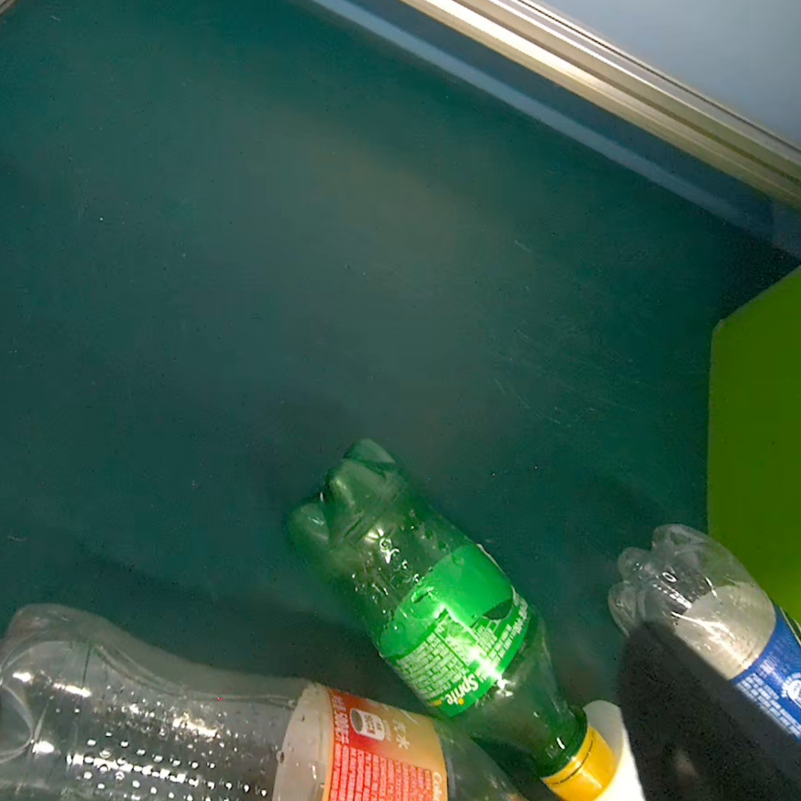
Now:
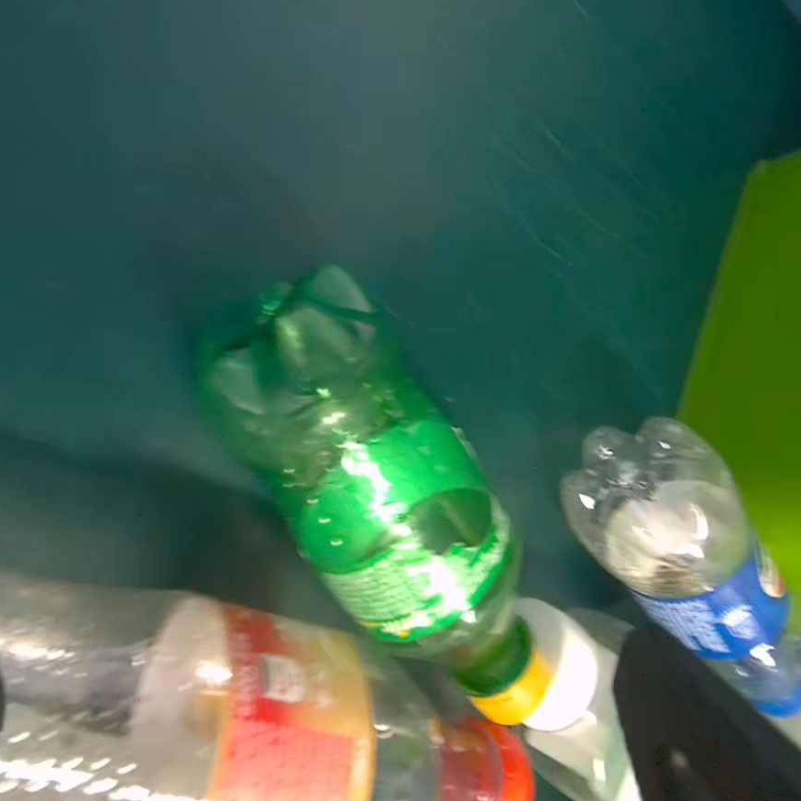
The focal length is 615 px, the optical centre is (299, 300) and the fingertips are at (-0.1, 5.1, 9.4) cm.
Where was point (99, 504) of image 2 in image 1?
[234, 631]
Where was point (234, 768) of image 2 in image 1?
[338, 778]
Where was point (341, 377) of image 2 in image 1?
[375, 503]
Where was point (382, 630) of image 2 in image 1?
[447, 703]
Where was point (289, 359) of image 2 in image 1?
[342, 501]
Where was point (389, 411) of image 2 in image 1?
[411, 523]
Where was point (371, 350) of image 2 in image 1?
[395, 485]
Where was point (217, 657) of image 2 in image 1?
[322, 711]
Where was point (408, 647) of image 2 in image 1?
[472, 719]
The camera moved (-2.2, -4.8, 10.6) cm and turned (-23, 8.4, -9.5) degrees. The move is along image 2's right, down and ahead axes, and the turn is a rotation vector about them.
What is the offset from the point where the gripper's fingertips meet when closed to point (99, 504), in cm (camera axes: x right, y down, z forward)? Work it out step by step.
Same point in image 1: (234, 631)
Lens distortion: small, but non-square pixels can throw off triangulation
Depth ≈ 19.2 cm
Right of the camera ≈ -6.2 cm
Down from the camera ≈ 5.9 cm
Offset = (right, down, depth) − fingertips = (-6.2, 5.9, 19.2) − (-0.1, 5.1, 9.4) = (-6.1, 0.8, 9.8) cm
Between the fingers? no
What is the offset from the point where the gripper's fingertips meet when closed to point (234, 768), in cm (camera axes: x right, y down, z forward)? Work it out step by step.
Same point in image 1: (338, 778)
Lens distortion: small
Without the rotation = (338, 778) rotated by (23, -8.4, 9.5) degrees = (201, 459)
Shift in y = 459 − 768 = -309 px
Pixels from centre = 459 − 300 = 159 px
Depth = (focal length × move down − pixels from centre × move ahead) ÷ shift = (615 × (-4.8) − 159 × 10.6) ÷ (-309) = (-2952 − 1685.4) ÷ (-309) = -4637.4 ÷ (-309) = 15.0 cm
Right of the camera ≈ -1.6 cm
Down from the camera ≈ 10.6 cm
Offset = (right, down, depth) − fingertips = (-1.6, 10.6, 15.0) − (-0.1, 5.1, 9.4) = (-1.5, 5.5, 5.6) cm
Between the fingers? no
